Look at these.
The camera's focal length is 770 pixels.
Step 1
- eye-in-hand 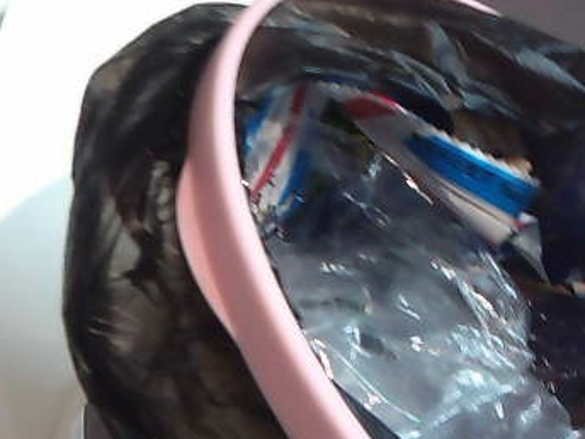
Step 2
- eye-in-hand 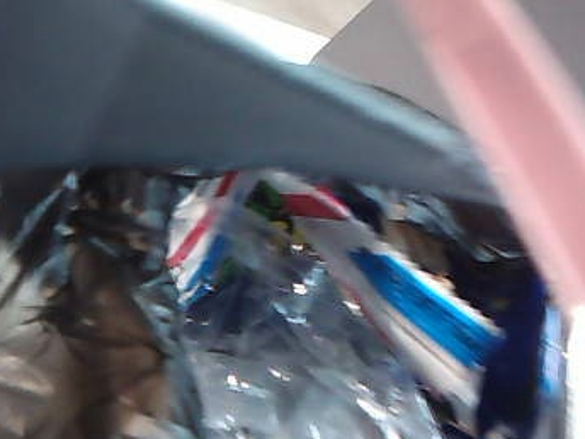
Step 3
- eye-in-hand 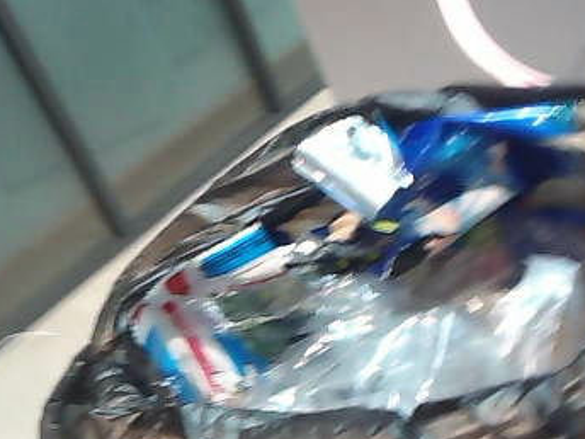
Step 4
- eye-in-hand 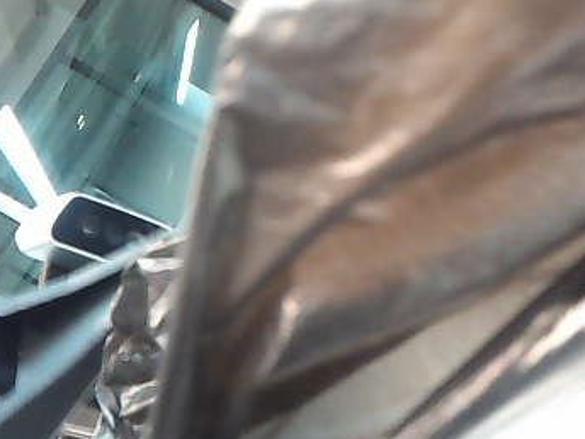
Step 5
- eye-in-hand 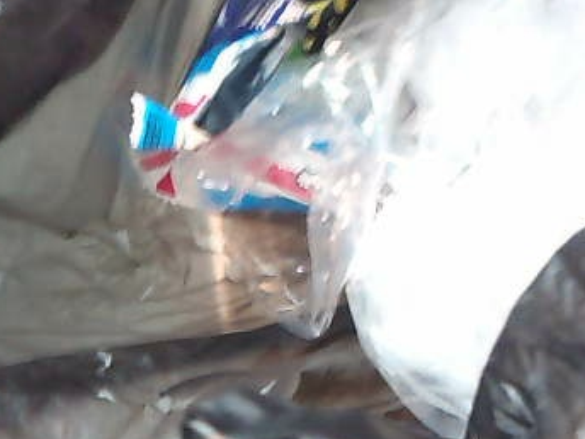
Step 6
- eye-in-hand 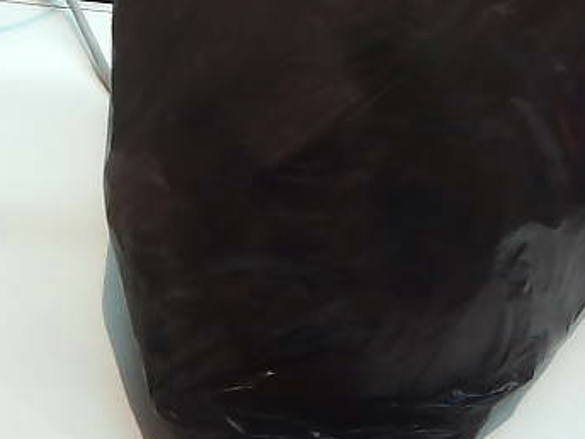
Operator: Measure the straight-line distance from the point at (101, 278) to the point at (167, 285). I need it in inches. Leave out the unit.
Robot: 4.1
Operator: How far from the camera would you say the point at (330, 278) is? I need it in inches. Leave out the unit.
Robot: 8.9
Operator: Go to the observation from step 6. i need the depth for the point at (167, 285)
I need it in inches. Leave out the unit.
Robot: 9.2
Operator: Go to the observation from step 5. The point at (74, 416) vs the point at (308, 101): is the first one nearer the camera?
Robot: No.
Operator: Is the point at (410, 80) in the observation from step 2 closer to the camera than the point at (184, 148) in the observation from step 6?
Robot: No.
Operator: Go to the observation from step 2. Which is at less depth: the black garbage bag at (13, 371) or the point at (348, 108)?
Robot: point at (348, 108)
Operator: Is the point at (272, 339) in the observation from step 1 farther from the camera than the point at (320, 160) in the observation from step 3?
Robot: No.
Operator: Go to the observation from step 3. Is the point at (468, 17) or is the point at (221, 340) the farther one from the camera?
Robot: point at (468, 17)
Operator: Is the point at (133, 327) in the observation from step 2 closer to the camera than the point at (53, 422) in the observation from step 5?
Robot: Yes.
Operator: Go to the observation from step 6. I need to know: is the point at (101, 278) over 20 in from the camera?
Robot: No.
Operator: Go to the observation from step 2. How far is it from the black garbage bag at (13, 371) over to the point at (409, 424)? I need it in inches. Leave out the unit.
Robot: 4.2
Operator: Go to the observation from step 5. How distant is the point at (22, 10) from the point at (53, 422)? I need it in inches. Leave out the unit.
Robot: 5.1
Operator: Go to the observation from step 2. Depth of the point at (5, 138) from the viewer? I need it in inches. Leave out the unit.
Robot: 2.3
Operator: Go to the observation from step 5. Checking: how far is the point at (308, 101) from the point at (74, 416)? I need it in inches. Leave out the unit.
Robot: 4.9
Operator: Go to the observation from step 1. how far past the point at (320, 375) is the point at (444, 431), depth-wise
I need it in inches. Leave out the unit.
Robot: 2.2
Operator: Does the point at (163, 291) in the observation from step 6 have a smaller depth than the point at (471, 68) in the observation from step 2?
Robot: No.
